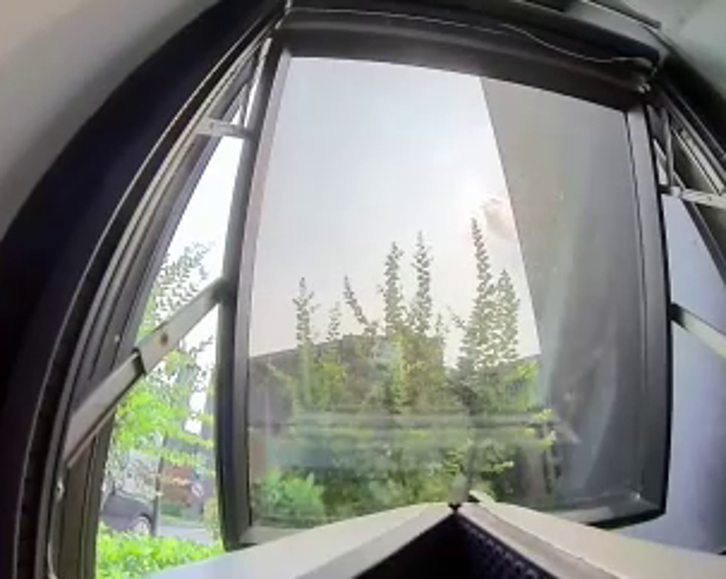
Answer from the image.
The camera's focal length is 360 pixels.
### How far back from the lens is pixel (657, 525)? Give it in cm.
42.8 cm

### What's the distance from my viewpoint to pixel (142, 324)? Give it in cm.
32.7 cm

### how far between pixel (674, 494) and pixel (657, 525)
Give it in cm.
7.5 cm

